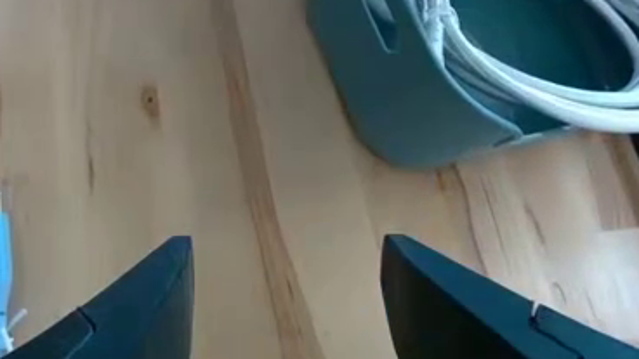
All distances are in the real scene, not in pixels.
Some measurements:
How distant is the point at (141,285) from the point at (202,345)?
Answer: around 14.2 centimetres
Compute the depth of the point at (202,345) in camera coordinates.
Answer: around 21.2 centimetres
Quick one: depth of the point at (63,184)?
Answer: around 21.1 centimetres
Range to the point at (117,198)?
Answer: around 21.8 centimetres
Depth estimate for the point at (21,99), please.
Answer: around 21.6 centimetres
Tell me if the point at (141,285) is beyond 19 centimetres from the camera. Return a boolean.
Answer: false
